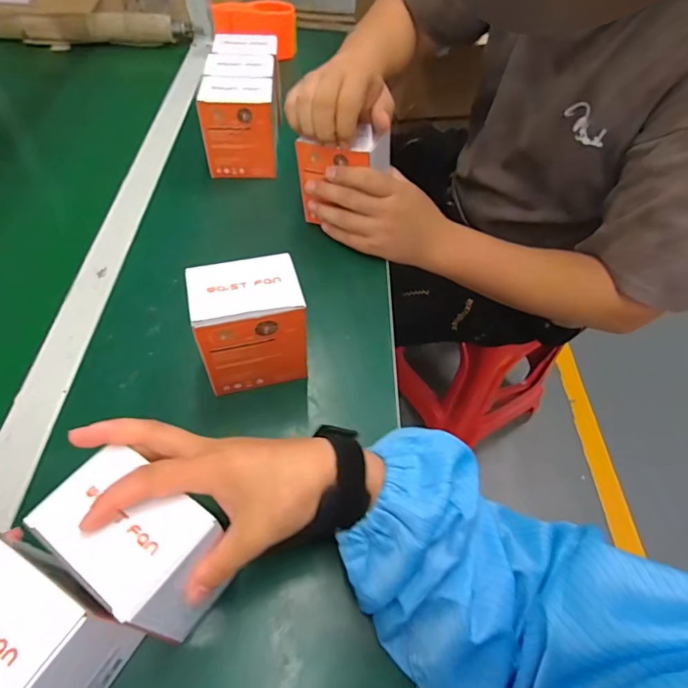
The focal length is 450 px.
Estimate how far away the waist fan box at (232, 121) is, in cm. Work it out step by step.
Endpoints: (235, 77), (235, 178)
Physical size ≈ 13.1 cm
Apparent size = 178 - 77 = 101 px
Depth = focal length * physical size / apparent size = 450 * 13.1 / 101 = 58.4 cm
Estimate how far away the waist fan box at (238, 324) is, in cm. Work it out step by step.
Endpoints: (236, 260), (261, 387)
Physical size ≈ 11.4 cm
Apparent size = sqrt((261 - 236)^2 + (387 - 260)^2) = 129 px
Depth = focal length * physical size / apparent size = 450 * 11.4 / 129 = 39.8 cm
